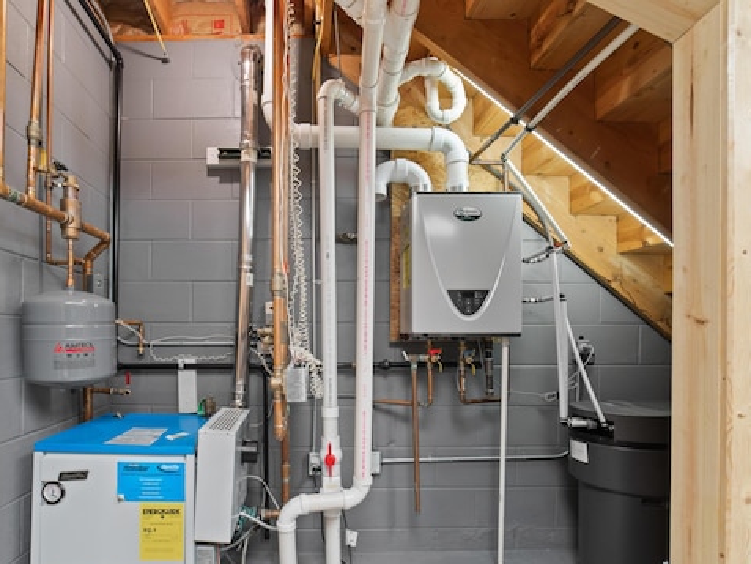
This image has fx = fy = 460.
length of the vertical copper pipe at 414,435: 0.69 m
the vertical copper pipe at 414,435/the black tank lid closer to camera: the black tank lid
direct distance the vertical copper pipe at 414,435–the black tank lid at 632,419: 0.83 m
